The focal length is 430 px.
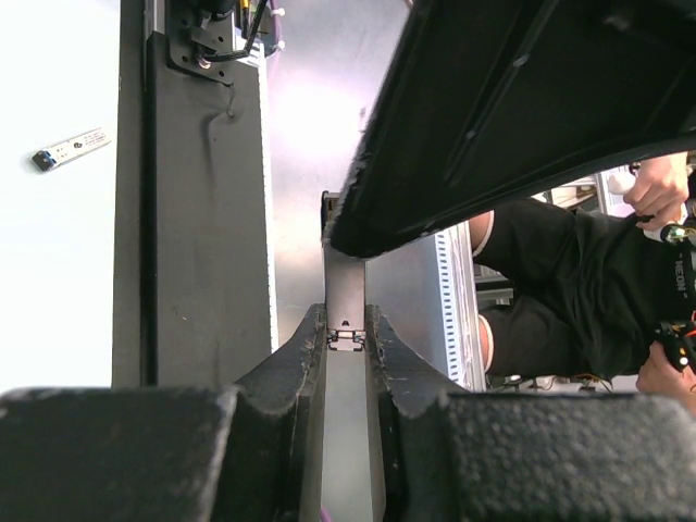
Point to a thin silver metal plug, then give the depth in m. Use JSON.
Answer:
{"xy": [345, 285], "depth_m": 0.132}

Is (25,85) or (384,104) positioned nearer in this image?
(384,104)

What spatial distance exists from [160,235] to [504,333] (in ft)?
2.250

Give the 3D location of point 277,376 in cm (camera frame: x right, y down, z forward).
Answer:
(-1.5, 2.3, 8.5)

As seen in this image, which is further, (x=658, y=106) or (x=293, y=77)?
(x=293, y=77)

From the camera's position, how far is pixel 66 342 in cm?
32.3

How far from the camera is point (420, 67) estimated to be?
0.086 metres

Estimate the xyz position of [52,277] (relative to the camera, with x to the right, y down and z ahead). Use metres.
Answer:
(-0.230, 0.010, 0.323)

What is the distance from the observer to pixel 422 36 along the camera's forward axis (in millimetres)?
83

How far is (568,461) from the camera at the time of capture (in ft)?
0.100

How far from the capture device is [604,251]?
2.980 ft

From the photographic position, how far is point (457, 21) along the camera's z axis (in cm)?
8.2

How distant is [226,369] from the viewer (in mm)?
414

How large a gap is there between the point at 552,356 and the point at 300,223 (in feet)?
2.204

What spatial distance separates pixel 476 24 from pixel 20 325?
0.357m

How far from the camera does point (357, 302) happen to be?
0.439ft

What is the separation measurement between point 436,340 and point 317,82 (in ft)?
1.407

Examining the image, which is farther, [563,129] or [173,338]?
[173,338]

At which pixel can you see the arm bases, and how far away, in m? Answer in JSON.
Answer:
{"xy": [201, 41], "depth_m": 0.426}
